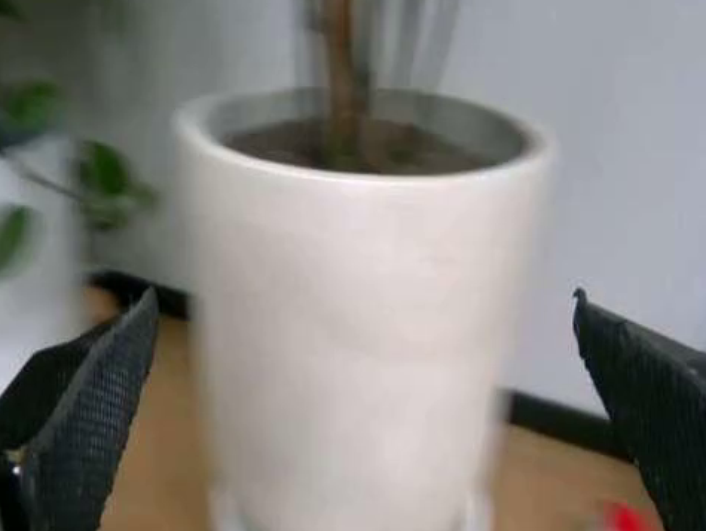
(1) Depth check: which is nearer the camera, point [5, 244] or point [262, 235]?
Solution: point [262, 235]
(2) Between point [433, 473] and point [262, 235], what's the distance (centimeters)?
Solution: 27.2cm
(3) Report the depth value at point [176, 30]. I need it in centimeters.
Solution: 103.1cm
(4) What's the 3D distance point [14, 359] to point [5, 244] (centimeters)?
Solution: 26.4cm
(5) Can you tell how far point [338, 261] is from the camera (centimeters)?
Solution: 42.4cm
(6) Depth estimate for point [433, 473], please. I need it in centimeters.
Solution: 52.5cm
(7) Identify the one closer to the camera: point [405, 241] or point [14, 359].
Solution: point [405, 241]
